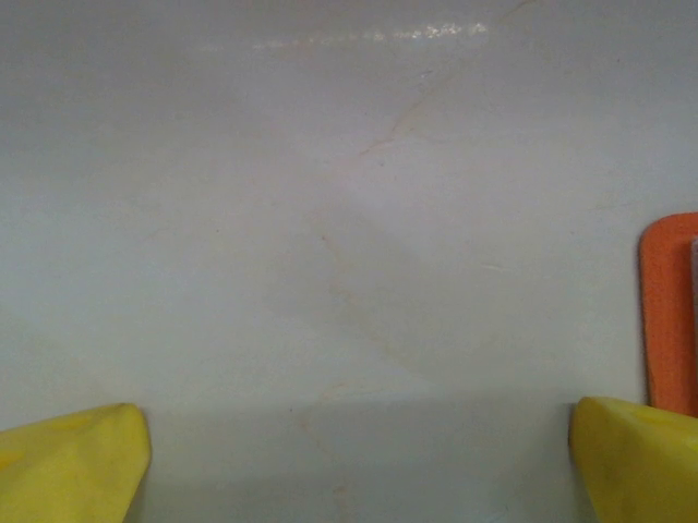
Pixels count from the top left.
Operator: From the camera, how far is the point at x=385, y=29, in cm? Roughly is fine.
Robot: 9 centimetres.
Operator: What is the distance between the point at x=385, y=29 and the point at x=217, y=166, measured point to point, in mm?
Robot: Somewhere around 47 millimetres.
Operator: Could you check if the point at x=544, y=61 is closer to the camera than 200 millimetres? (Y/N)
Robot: Y
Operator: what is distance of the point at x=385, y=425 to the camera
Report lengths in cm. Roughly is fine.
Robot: 9 centimetres.
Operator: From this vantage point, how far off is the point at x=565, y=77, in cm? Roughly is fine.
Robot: Its depth is about 9 centimetres.
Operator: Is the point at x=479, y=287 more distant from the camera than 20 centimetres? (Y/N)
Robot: N
